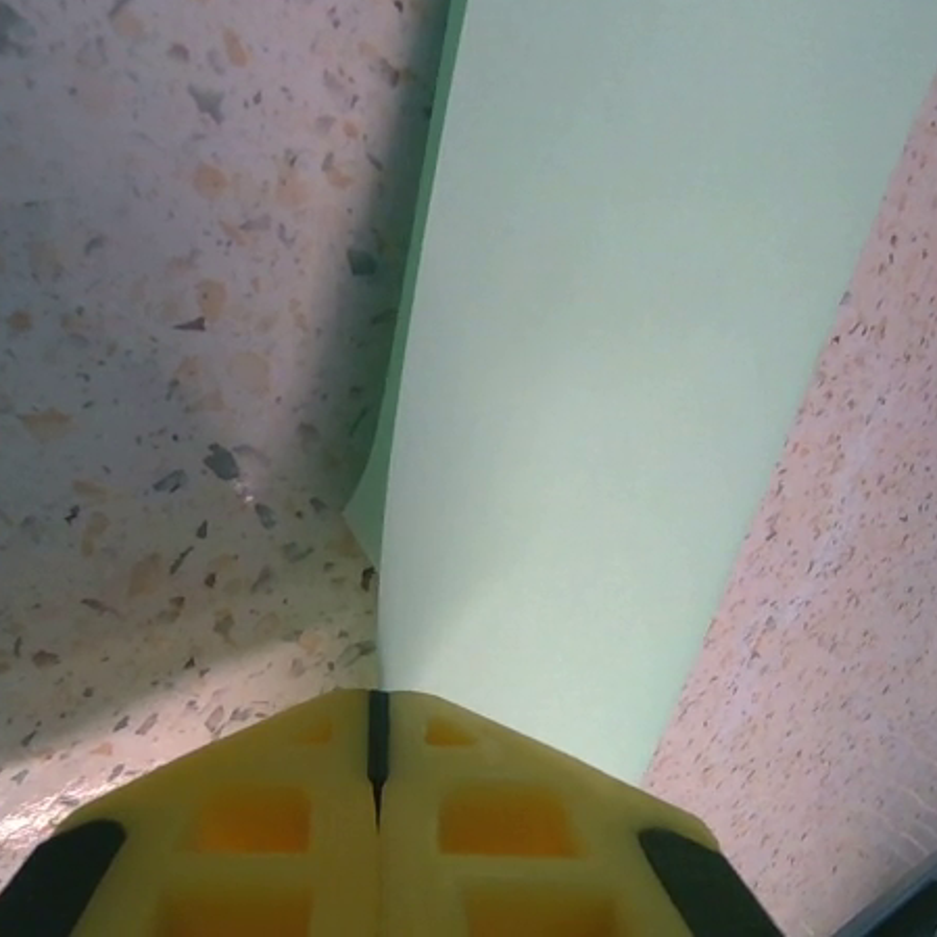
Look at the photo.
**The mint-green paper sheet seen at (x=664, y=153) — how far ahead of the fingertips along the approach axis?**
46 millimeters.

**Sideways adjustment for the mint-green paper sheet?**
Right 37 millimeters.

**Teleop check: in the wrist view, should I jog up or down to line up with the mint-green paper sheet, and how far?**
Up 57 millimeters.

